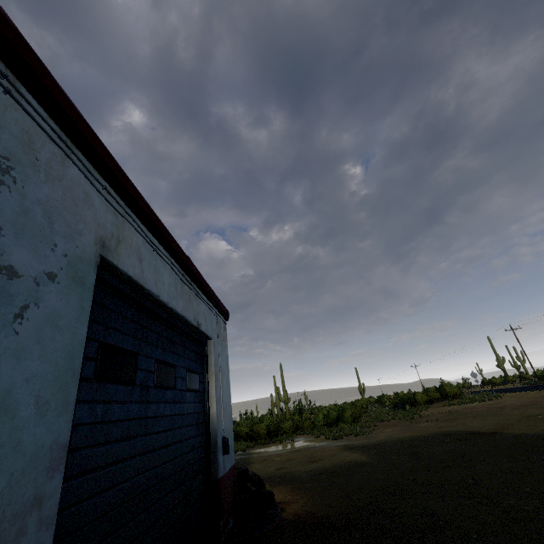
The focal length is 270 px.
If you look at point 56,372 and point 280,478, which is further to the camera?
point 280,478

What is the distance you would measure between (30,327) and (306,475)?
979cm

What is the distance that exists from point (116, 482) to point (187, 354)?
2.21 metres

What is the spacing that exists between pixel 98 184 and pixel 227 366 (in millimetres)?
5092

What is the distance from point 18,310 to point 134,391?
5.51 ft

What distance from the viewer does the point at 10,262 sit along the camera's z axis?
1587 millimetres

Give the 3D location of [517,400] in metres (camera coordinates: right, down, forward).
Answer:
(18.33, 9.62, 20.33)

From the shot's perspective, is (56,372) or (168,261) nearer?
(56,372)

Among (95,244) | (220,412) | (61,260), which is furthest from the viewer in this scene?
(220,412)

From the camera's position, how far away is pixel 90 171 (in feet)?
8.00

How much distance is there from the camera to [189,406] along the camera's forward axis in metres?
4.29

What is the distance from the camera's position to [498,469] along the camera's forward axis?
20.7ft

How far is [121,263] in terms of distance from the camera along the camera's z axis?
2729mm

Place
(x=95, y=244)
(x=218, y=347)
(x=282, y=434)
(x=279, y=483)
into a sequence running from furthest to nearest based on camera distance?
(x=282, y=434) > (x=279, y=483) > (x=218, y=347) > (x=95, y=244)

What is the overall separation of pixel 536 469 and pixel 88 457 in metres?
8.75

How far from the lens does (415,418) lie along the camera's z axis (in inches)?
815

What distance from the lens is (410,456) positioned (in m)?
9.09

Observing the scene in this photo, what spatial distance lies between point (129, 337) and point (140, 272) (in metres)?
0.72

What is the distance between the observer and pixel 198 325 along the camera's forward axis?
4855 millimetres

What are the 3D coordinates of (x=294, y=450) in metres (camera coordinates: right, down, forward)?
(1.24, 9.82, 15.00)

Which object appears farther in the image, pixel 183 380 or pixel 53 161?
pixel 183 380

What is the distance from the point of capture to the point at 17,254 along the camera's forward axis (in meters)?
1.64

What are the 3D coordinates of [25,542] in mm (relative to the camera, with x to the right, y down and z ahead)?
(-1290, 1414, 1421)
